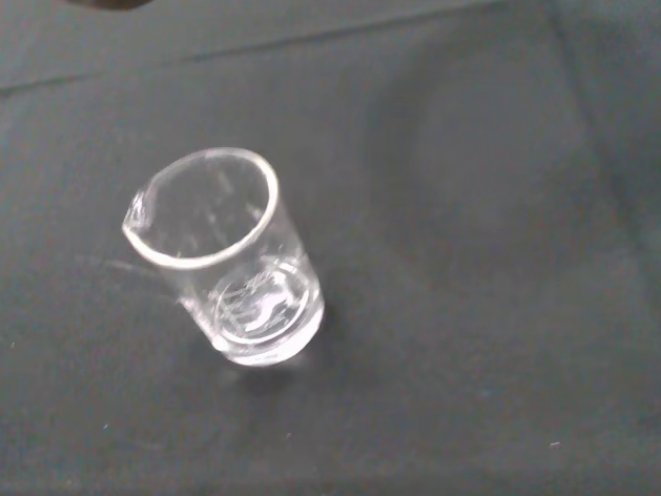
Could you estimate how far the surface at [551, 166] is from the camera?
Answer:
15.1 inches.
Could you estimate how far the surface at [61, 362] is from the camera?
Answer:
14.7 inches.
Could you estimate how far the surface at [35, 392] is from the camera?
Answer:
14.3 inches.
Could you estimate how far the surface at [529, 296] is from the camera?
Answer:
13.1 inches.
